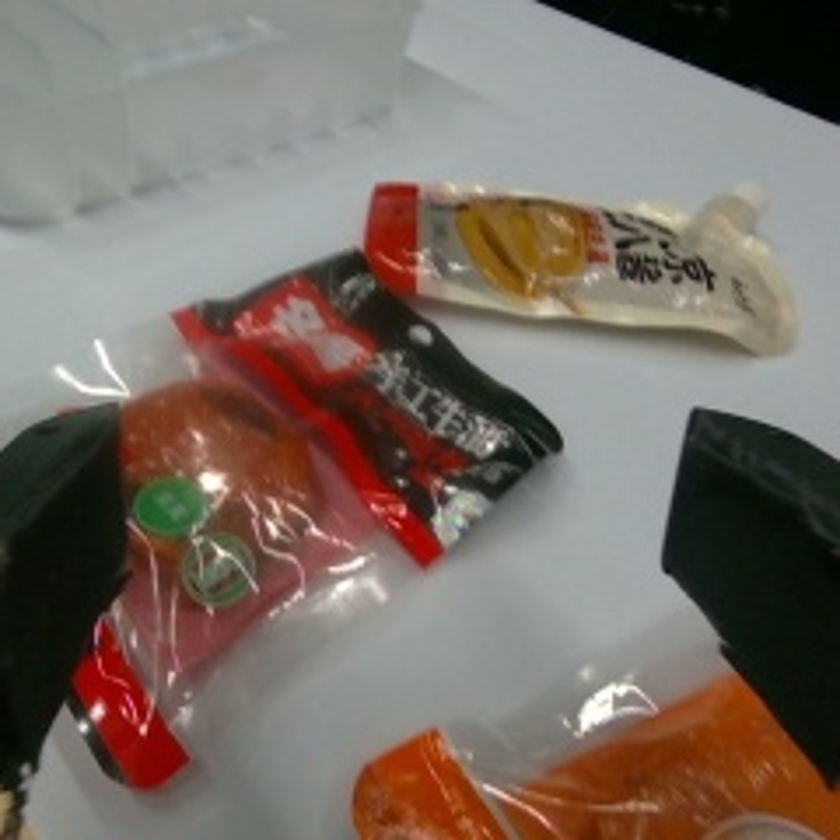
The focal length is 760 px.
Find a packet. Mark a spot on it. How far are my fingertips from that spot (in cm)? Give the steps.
Where the fingertips would meet: pixel (380, 463), depth ≈ 11.2 cm
Packet: pixel (509, 253), depth ≈ 28.0 cm
Ahead = object depth - fingertip depth = 28.0 - 11.2 = 16.8 cm
Right of the fingertips ≈ 6.1 cm
Down from the fingertips ≈ -6.7 cm
Straight-line distance = √(ahead² + right² + down²) = √(16.8² + 6.1² + (-6.7)²) = 19.1 cm
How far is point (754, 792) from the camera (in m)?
0.150
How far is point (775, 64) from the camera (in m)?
1.702
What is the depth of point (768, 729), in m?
0.161
